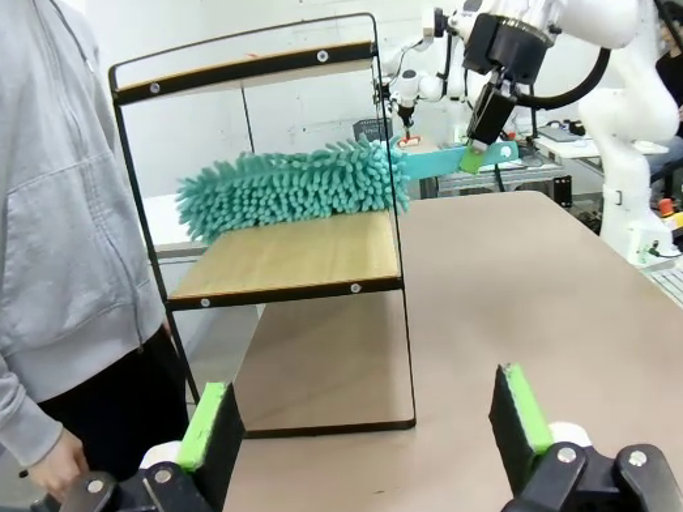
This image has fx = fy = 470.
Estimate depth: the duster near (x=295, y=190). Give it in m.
0.539 m.

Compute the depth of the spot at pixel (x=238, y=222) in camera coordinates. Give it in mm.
546 mm.

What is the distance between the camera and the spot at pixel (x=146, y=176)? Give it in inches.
87.9 in.

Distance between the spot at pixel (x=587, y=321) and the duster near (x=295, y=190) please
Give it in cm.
40.0 cm.

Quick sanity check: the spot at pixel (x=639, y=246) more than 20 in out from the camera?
Yep.

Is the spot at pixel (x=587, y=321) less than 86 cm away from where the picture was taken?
Yep.

